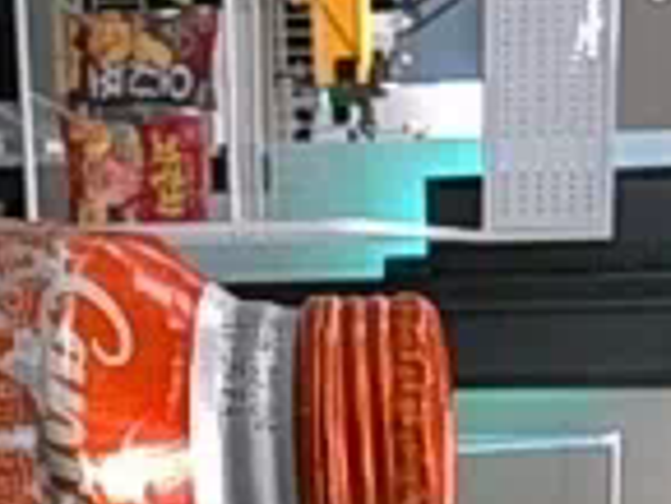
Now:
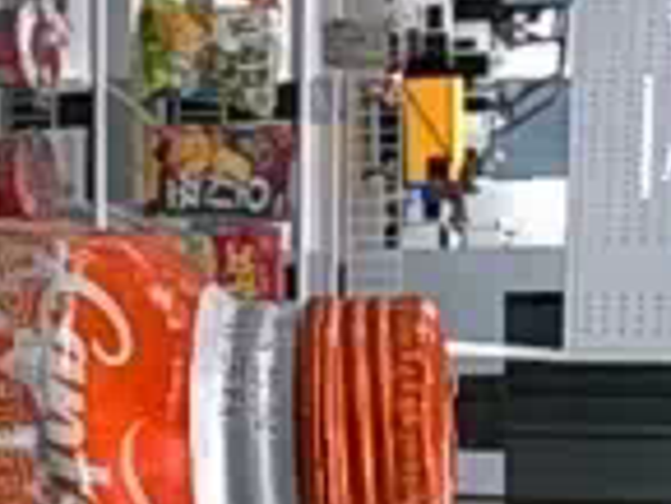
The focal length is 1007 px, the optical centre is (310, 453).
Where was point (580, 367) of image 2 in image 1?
[500, 247]
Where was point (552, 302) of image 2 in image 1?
[471, 186]
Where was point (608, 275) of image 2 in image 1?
[524, 158]
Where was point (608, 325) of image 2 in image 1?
[525, 206]
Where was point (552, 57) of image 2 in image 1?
out of view
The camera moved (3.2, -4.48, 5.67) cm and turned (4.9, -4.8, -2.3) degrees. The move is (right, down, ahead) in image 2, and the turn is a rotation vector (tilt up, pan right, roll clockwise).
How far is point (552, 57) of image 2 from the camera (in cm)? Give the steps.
Same point in image 1: out of view, so can't triangulate
Depth by eye ≈ 855.8 cm
